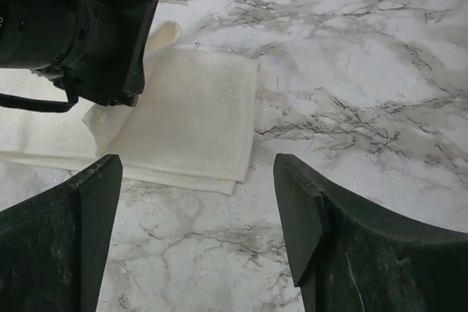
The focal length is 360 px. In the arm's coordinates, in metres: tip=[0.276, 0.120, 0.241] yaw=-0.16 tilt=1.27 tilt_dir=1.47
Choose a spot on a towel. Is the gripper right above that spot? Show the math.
Towel: pixel (179, 139)
Where the gripper would land: (245, 220)
Gap right in the image ≈ -0.070 m
Gap up in the image ≈ 0.089 m
Image right, in the arm's axes = (cos(yaw), sin(yaw)) = (cos(-0.16), sin(-0.16)) = (0.987, -0.159)
Image up, in the arm's axes = (-sin(yaw), cos(yaw)) = (0.159, 0.987)
Move = gap right × image right + gap up × image up = -0.070 × (0.987, -0.159) + 0.089 × (0.159, 0.987) = (-0.055, 0.099) m
New position = tip + move = (0.276, 0.120) + (-0.055, 0.099) = (0.221, 0.219) m
Length of the move = √((-0.055)² + 0.099²) = 0.113 m
Lined up (within 0.02 m)? 0.113 ≥ 0.02, so no
